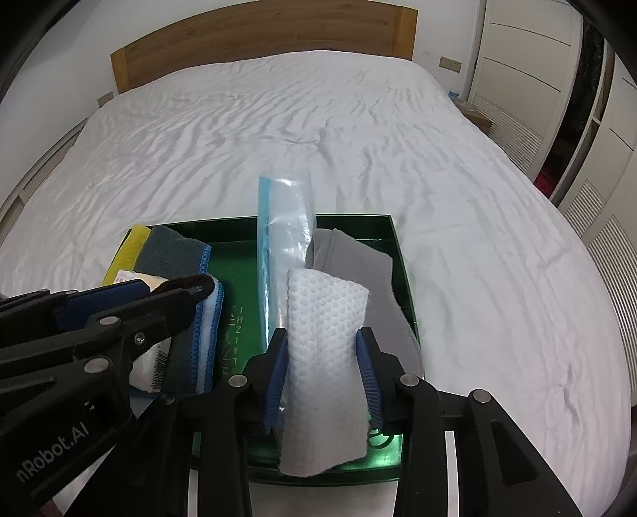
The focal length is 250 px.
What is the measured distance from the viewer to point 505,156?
0.343 meters

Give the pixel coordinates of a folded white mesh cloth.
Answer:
(327,346)

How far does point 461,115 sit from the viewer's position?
470 millimetres

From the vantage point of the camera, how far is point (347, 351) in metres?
0.113

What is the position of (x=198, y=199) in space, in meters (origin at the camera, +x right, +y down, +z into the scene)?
(-0.145, -0.095, 0.268)

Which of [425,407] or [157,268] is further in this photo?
[157,268]

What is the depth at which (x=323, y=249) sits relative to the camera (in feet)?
0.525

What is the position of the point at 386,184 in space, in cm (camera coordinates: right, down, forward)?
(8.5, -10.9, 27.1)

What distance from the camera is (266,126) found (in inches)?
15.50

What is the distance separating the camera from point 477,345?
161 millimetres

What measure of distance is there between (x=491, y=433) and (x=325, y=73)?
88.2cm

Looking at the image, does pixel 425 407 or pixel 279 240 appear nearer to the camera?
pixel 425 407

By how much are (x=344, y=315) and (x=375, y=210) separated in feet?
0.533

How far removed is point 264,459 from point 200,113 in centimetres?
72.6

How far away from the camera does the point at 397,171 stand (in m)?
0.289

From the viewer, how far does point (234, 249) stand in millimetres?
228

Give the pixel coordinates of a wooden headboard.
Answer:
(262, 35)

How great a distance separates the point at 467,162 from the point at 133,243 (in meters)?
0.472

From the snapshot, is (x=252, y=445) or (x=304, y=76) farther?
(x=304, y=76)
